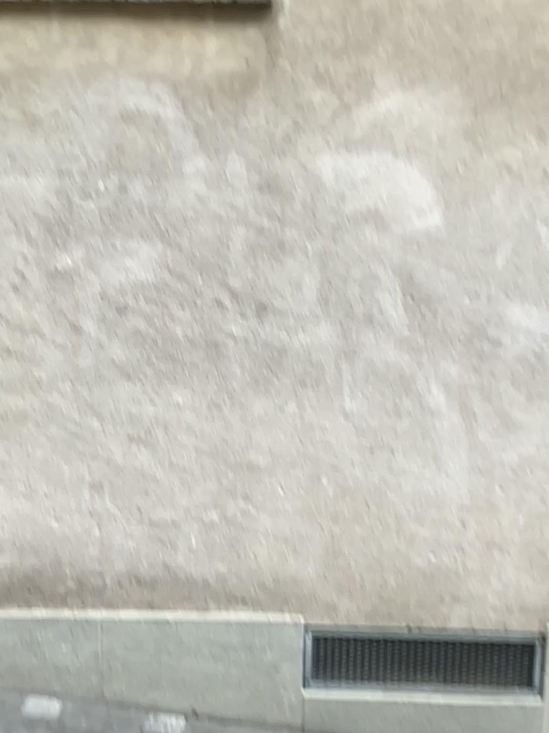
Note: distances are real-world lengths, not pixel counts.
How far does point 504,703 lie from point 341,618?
520 mm

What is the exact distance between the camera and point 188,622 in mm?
2793

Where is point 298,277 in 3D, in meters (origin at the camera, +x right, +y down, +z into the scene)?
(0.06, -0.23, 2.64)

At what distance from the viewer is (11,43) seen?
2581 mm

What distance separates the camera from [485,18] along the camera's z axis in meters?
2.52

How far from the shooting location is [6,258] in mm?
2669

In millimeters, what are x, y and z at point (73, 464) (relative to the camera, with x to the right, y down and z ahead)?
(-544, 266, 2742)

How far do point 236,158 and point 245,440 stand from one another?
73 centimetres

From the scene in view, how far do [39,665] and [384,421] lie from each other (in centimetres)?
119

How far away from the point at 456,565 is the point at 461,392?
48cm

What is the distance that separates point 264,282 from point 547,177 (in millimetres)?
757

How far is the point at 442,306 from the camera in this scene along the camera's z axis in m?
2.63

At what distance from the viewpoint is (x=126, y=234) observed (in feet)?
8.67

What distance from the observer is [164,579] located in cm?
278

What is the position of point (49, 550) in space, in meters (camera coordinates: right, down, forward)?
(-0.62, 0.51, 2.78)

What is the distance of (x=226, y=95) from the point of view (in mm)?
2578

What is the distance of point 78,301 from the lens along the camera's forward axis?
2677mm
